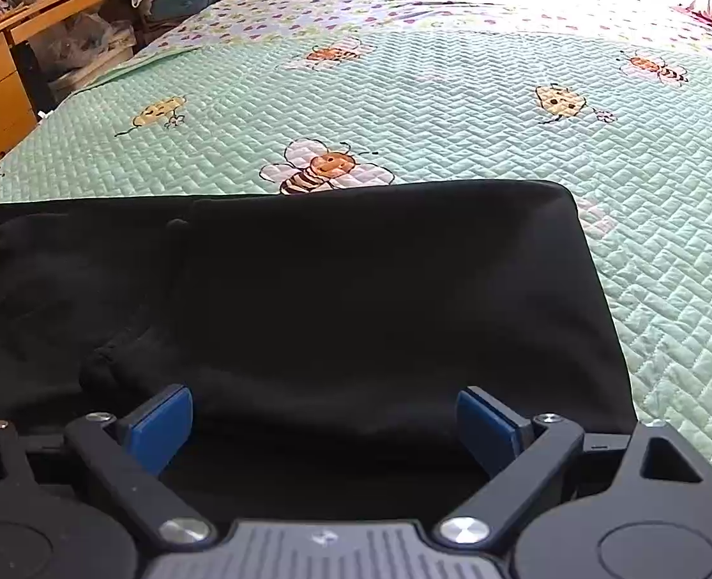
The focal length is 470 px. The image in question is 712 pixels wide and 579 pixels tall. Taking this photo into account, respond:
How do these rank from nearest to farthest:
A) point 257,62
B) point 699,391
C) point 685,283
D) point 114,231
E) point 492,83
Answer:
point 699,391 → point 685,283 → point 114,231 → point 492,83 → point 257,62

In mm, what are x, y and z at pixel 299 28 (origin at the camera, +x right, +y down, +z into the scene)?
(-121, -592, 964)

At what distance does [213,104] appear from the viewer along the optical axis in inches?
25.02

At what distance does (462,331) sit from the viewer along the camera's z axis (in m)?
0.27

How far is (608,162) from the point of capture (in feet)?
1.45

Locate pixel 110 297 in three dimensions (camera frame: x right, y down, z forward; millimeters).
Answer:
(-190, 7, 337)

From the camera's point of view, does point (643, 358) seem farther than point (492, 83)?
No

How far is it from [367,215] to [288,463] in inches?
6.56

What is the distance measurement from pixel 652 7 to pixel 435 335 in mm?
1493

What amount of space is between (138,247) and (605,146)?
0.49 metres

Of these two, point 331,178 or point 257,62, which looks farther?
point 257,62

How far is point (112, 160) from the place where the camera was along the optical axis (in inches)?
21.89

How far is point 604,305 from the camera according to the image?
25.4cm

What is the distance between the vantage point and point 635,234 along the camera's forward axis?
0.36 m

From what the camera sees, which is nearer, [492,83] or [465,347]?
[465,347]

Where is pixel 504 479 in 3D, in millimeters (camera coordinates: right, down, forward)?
(25, 31, 72)

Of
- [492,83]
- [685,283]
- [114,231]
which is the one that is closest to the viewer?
[685,283]

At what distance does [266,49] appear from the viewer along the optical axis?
0.84 m

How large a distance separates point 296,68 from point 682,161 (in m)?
0.59

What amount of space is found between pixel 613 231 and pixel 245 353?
1.013 feet

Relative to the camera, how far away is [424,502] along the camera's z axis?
8.38 inches

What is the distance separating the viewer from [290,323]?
292 mm

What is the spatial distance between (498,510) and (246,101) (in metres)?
0.66
